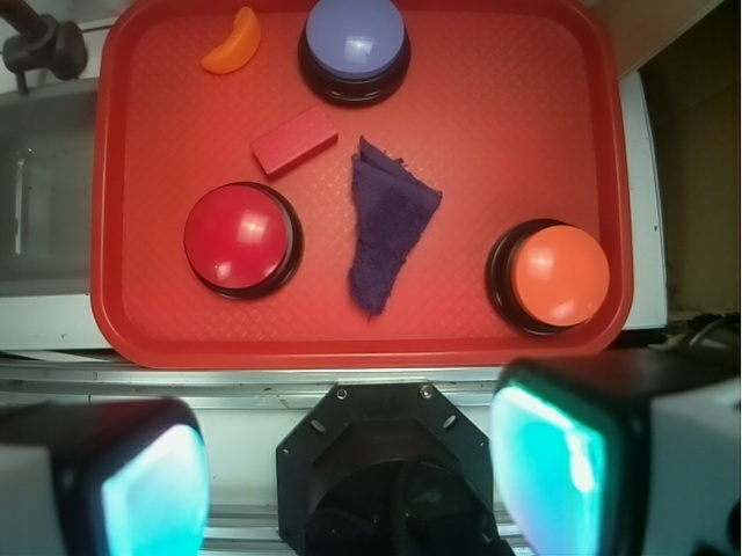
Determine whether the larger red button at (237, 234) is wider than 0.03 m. yes
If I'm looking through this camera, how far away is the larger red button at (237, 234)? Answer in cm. around 25.2 cm
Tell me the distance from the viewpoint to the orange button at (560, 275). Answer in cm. around 25.5 cm
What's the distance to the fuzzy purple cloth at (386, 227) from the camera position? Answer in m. around 0.276 m
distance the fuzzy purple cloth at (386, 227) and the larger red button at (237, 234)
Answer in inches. around 4.1 in
